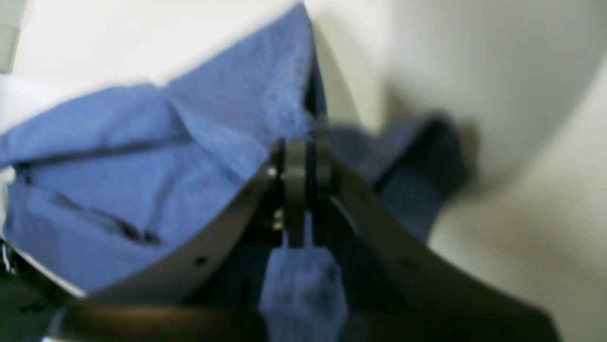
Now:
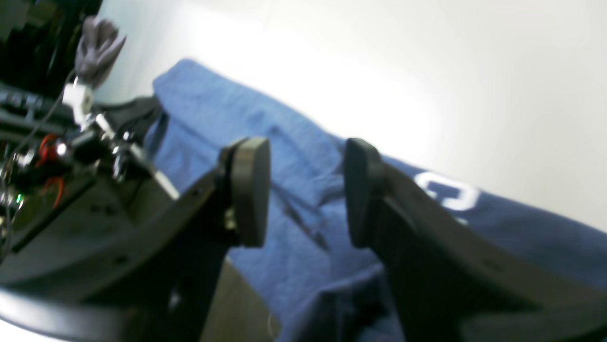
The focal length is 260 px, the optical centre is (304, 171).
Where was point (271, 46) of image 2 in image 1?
[80, 88]
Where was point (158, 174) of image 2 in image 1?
[21, 250]
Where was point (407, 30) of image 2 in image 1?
[171, 47]
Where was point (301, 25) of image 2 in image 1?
[97, 61]
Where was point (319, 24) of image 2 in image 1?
[110, 57]
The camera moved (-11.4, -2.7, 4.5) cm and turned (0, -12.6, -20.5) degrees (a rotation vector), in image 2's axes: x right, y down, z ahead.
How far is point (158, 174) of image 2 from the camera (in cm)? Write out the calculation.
Match in image 1: (21, 250)
Lens distortion: too large to triangulate
Depth by eye ~ 43.9 cm
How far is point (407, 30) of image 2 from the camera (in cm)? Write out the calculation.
Match in image 1: (171, 47)
Lens distortion: small
Corrected for the turn = (171, 47) rotated by (0, 12.6, 20.5) degrees = (283, 28)
Parallax in x = 283 - 407 = -124 px
Pixels from centre = 283 - 304 = -21 px
Depth = (focal length * move right - pixels from centre * move ahead) / parallax = (260 * (-11.4) - (-21) * 4.5) / (-124) = (-2964 - (-94.5)) / (-124) = -2869.5 / (-124) = 23.1 cm
